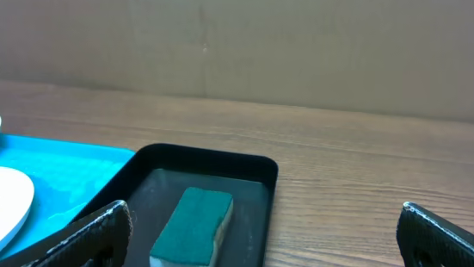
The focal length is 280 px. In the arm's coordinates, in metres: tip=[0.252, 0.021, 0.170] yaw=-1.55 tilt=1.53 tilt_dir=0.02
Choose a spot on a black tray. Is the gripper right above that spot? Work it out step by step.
Black tray: at (166, 168)
Going straight down, the gripper lands: below the picture
Offset right in the picture ≈ -0.129 m
Offset up in the picture ≈ 0.248 m
Picture right, in the arm's axes = (cos(yaw), sin(yaw)) = (cos(-1.55), sin(-1.55)) = (0.021, -1.000)
Picture up, in the arm's axes = (-sin(yaw), cos(yaw)) = (1.000, 0.021)
Move = offset right × picture right + offset up × picture up = -0.129 × (0.021, -1.000) + 0.248 × (1.000, 0.021) = (0.245, 0.134) m
Goal = tip + move = (0.252, 0.021) + (0.245, 0.134) = (0.497, 0.155) m
Distance to move = √(0.245² + 0.134²) = 0.279 m
Lined up (within 0.02 m)? 0.279 ≥ 0.02, so no
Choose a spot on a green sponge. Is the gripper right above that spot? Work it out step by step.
Green sponge: at (185, 248)
Going straight down, the gripper lands: below the picture
Offset right in the picture ≈ -0.063 m
Offset up in the picture ≈ 0.101 m
Picture right, in the arm's axes = (cos(yaw), sin(yaw)) = (cos(-1.55), sin(-1.55)) = (0.021, -1.000)
Picture up, in the arm's axes = (-sin(yaw), cos(yaw)) = (1.000, 0.021)
Move = offset right × picture right + offset up × picture up = -0.063 × (0.021, -1.000) + 0.101 × (1.000, 0.021) = (0.100, 0.065) m
Goal = tip + move = (0.252, 0.021) + (0.100, 0.065) = (0.352, 0.086) m
Distance to move = √(0.100² + 0.065²) = 0.119 m
Lined up (within 0.02 m)? 0.119 ≥ 0.02, so no
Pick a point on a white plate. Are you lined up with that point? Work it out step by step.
White plate: at (11, 185)
Going straight down, the gripper lands: below the picture
Offset right in the picture ≈ -0.300 m
Offset up in the picture ≈ 0.191 m
Picture right, in the arm's axes = (cos(yaw), sin(yaw)) = (cos(-1.55), sin(-1.55)) = (0.021, -1.000)
Picture up, in the arm's axes = (-sin(yaw), cos(yaw)) = (1.000, 0.021)
Move = offset right × picture right + offset up × picture up = -0.300 × (0.021, -1.000) + 0.191 × (1.000, 0.021) = (0.185, 0.304) m
Goal = tip + move = (0.252, 0.021) + (0.185, 0.304) = (0.437, 0.325) m
Distance to move = √(0.185² + 0.304²) = 0.356 m
Lined up (within 0.02 m)? 0.356 ≥ 0.02, so no
